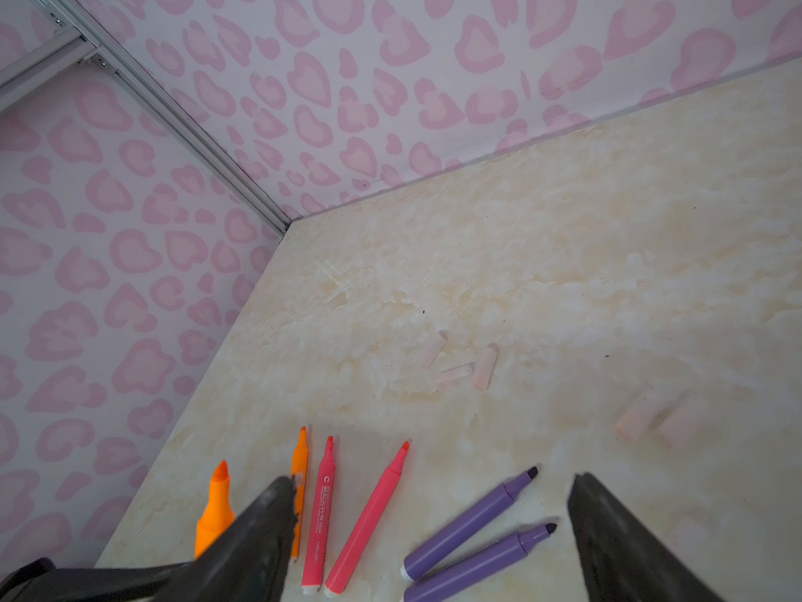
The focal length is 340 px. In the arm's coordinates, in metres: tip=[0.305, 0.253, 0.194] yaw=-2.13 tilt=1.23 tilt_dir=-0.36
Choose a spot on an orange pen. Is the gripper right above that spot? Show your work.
Orange pen: pixel (301, 454)
Going straight down, the gripper lands at: (569, 558)
Offset right in the picture: about -0.252 m
Offset up in the picture: about 0.099 m
Picture right, in the arm's axes = (cos(yaw), sin(yaw)) = (cos(-2.13), sin(-2.13)) = (-0.531, -0.848)
Picture up, in the arm's axes = (-sin(yaw), cos(yaw)) = (0.848, -0.531)
Move = offset right * picture right + offset up * picture up = -0.252 * (-0.531, -0.848) + 0.099 * (0.848, -0.531) = (0.218, 0.161) m
Target = tip + move = (0.305, 0.253) + (0.218, 0.161) = (0.523, 0.414) m
Distance to move = sqrt(0.218^2 + 0.161^2) = 0.271 m
Lined up (within 0.02 m)? 0.271 >= 0.02, so no
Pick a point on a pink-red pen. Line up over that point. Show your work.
Pink-red pen: pixel (311, 582)
Going straight down, the gripper lands at: (569, 558)
Offset right in the picture: about -0.208 m
Offset up in the picture: about -0.004 m
Picture right, in the arm's axes = (cos(yaw), sin(yaw)) = (cos(-2.13), sin(-2.13)) = (-0.531, -0.848)
Picture up, in the arm's axes = (-sin(yaw), cos(yaw)) = (0.848, -0.531)
Move = offset right * picture right + offset up * picture up = -0.208 * (-0.531, -0.848) + (-0.004) * (0.848, -0.531) = (0.107, 0.179) m
Target = tip + move = (0.305, 0.253) + (0.107, 0.179) = (0.412, 0.432) m
Distance to move = sqrt(0.107^2 + 0.179^2) = 0.209 m
Lined up already (within 0.02 m)? 0.209 >= 0.02, so no
